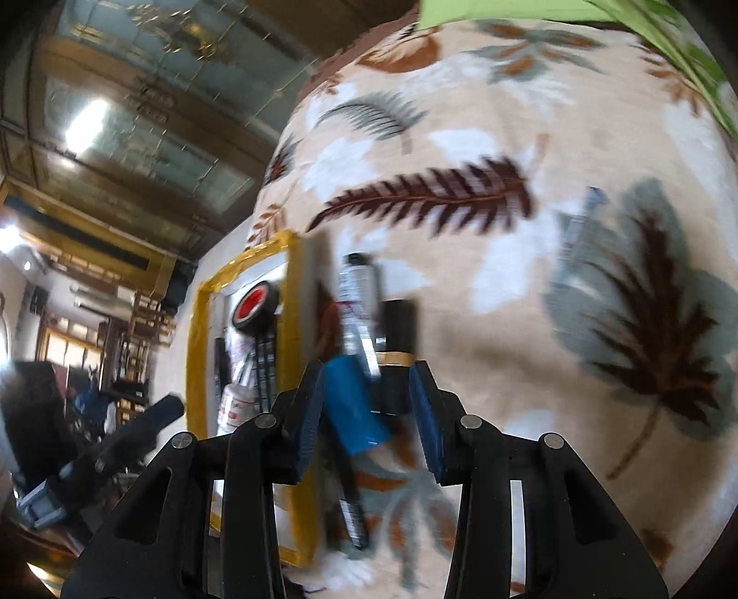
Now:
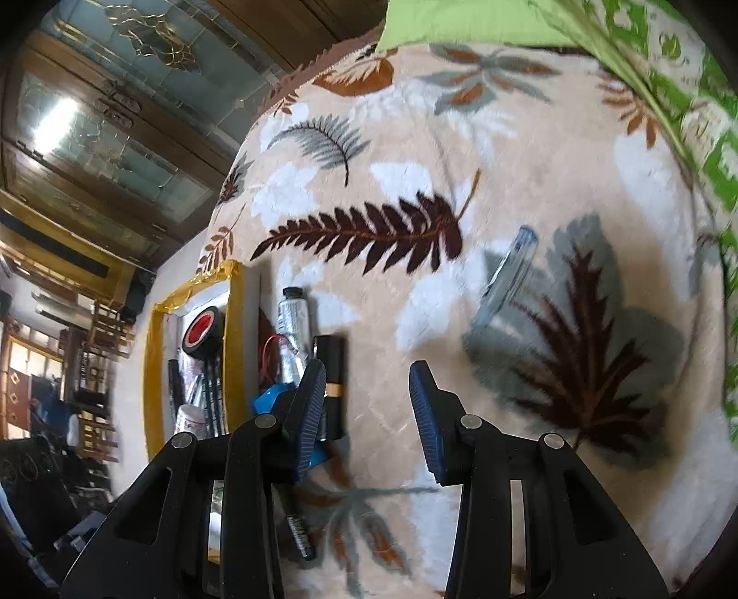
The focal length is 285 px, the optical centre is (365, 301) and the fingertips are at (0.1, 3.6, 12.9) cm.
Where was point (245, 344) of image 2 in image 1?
[302, 316]
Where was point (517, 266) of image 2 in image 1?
[589, 226]
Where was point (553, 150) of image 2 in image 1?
[609, 117]
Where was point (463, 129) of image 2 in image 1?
[521, 97]
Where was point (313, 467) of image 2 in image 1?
[375, 447]
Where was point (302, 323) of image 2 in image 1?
[367, 290]
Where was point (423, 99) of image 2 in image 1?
[476, 71]
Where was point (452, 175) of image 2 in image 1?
[515, 139]
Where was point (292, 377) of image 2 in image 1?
[356, 348]
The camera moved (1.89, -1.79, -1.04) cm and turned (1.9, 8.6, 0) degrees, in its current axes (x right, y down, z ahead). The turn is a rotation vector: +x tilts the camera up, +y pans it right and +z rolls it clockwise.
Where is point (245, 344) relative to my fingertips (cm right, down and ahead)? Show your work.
In image 1: (302, 316)
Lens distortion: too large to triangulate
Depth ≈ 22.9 cm
Right of the camera ≈ -10.4 cm
Down from the camera ≈ 3.7 cm
Offset = (right, down, depth) − fingertips = (-10.4, 3.7, 22.9) − (0.1, 3.6, 12.9) = (-10.5, 0.1, 10.0) cm
Between the fingers? no
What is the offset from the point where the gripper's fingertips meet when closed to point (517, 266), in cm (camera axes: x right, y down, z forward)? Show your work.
In image 1: (589, 226)
Lens distortion: too large to triangulate
Depth ≈ 15.1 cm
Right of the camera ≈ 9.0 cm
Down from the camera ≈ -2.1 cm
Offset = (right, down, depth) − fingertips = (9.0, -2.1, 15.1) − (0.1, 3.6, 12.9) = (8.9, -5.7, 2.2) cm
Between the fingers? no
